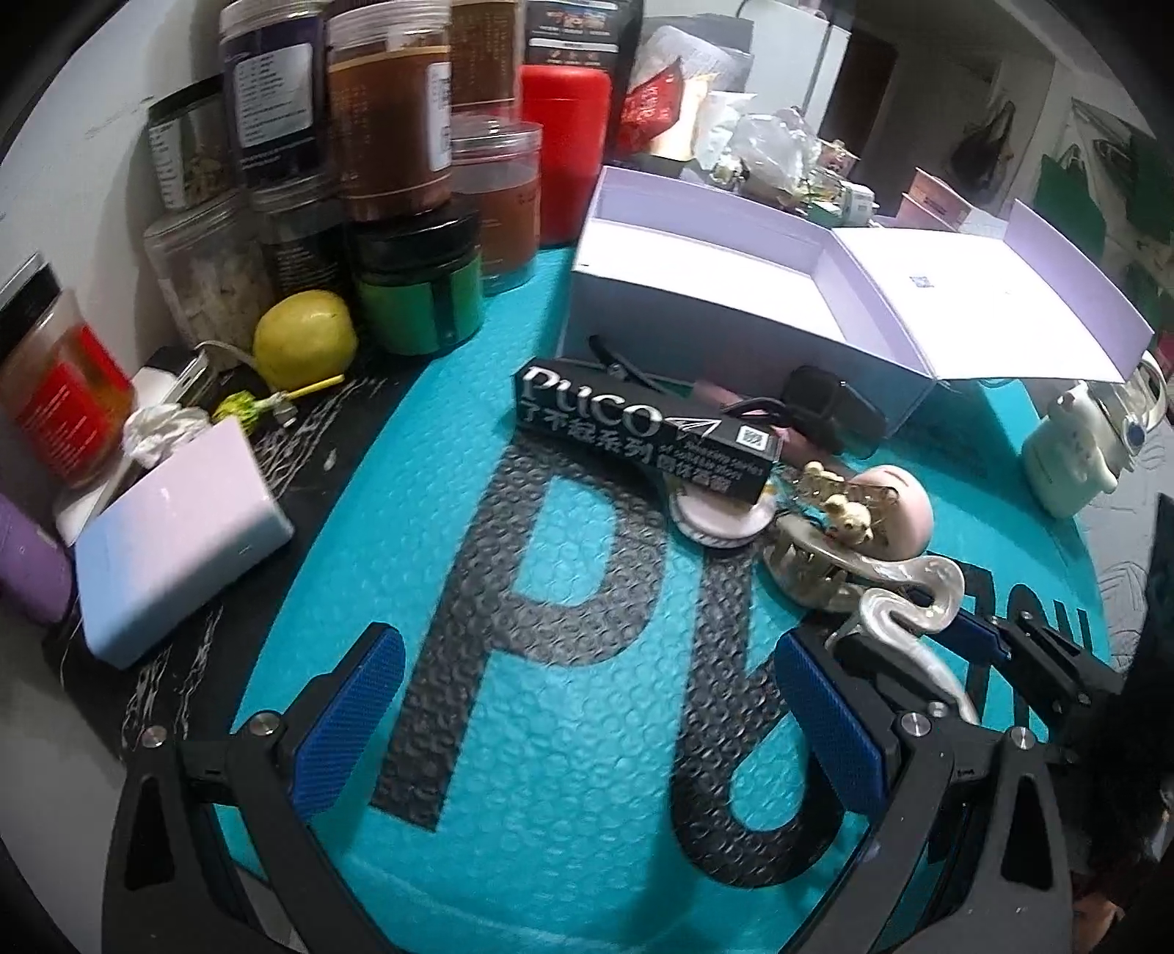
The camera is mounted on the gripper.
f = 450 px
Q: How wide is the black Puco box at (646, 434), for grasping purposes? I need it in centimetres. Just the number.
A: 3.1
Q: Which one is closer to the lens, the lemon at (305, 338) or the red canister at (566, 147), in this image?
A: lemon
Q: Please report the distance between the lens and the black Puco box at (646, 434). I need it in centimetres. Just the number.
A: 18.1
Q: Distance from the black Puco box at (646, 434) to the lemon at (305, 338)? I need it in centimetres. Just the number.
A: 16.9
